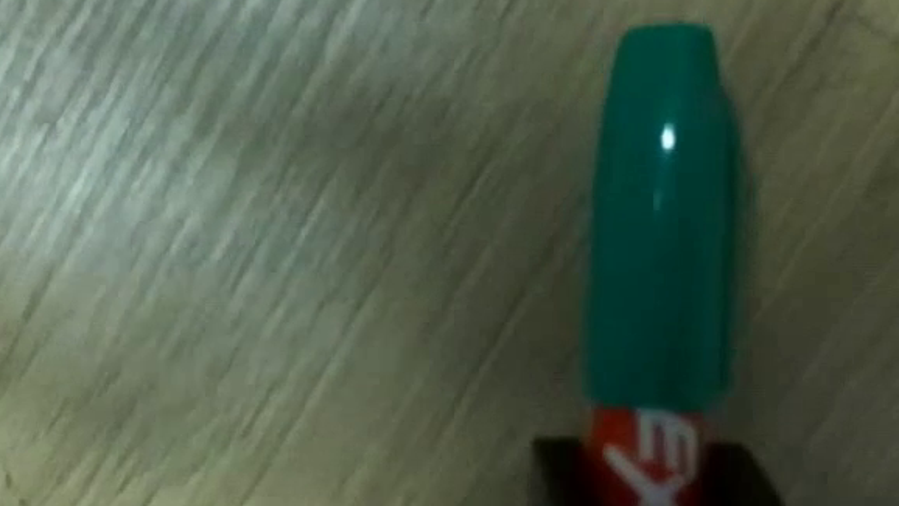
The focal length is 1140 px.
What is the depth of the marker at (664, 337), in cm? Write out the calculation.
Actual size ≈ 2.0 cm
Edge pixels: (585, 331), (733, 344)
Apparent size = sqrt((733 - 585)^2 + (344 - 331)^2) = 149 px
Distance = focal length * actual size / apparent size = 1140 * 2.0 / 149 = 15.3 cm
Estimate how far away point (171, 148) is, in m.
0.18
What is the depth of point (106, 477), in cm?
19.6
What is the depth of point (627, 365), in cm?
15.4
